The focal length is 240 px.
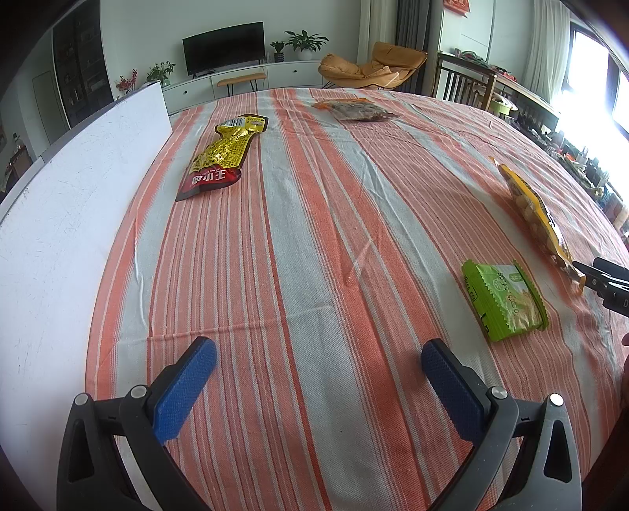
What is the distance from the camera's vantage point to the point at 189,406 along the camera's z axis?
7.5 centimetres

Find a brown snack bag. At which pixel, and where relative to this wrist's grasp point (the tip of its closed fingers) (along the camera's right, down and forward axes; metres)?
[354,110], offset (0.049, -0.249, 0.143)

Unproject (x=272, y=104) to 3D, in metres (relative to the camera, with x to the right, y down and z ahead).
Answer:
(-0.077, -0.279, 0.337)

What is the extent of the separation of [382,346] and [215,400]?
0.086 m

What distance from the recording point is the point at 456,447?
0.078m

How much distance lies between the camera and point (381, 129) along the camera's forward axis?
27.0cm

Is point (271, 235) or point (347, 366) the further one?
point (271, 235)

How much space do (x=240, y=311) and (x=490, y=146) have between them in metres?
0.436

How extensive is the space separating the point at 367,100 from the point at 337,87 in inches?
62.60

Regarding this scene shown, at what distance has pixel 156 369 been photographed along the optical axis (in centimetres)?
10.1

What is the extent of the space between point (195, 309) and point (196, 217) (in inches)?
3.18

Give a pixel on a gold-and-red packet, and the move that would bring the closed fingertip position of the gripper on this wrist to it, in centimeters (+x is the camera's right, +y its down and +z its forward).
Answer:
[220,157], offset (-9.2, -14.1, 6.9)

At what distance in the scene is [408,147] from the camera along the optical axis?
241mm

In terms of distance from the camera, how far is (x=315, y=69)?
1.919 meters

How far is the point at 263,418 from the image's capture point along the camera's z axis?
0.092 meters

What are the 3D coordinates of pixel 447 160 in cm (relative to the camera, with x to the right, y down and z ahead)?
(15.0, -12.6, 23.2)

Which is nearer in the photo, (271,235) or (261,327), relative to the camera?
(261,327)

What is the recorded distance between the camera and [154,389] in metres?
0.063

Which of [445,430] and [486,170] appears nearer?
[445,430]

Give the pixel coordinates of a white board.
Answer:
[67, 204]

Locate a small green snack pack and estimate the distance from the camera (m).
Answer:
(503, 299), 0.111 m
